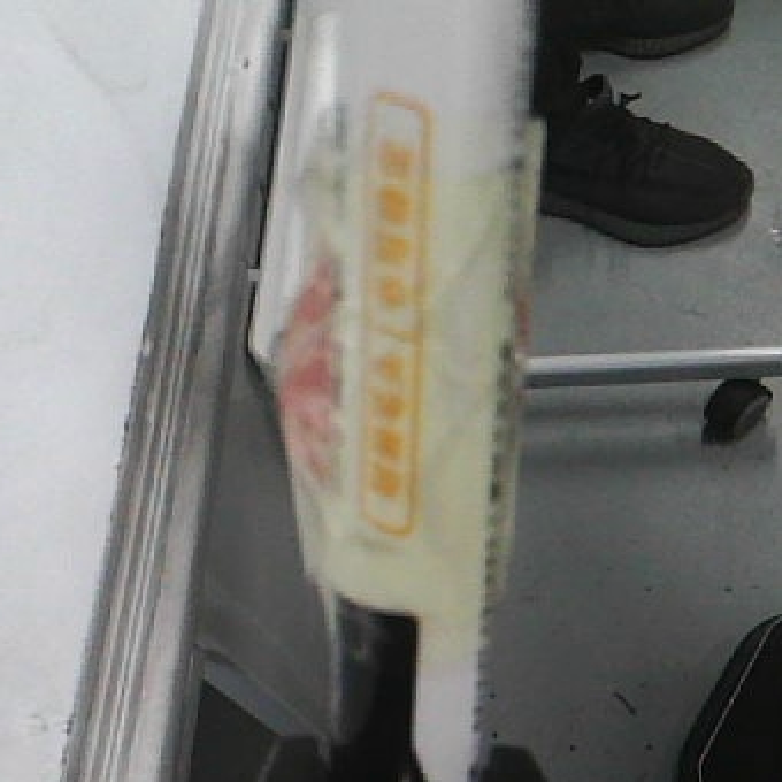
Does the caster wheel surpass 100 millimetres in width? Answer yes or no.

No.

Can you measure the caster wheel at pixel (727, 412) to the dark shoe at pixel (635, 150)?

312 millimetres.

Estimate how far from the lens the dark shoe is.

1208 millimetres.

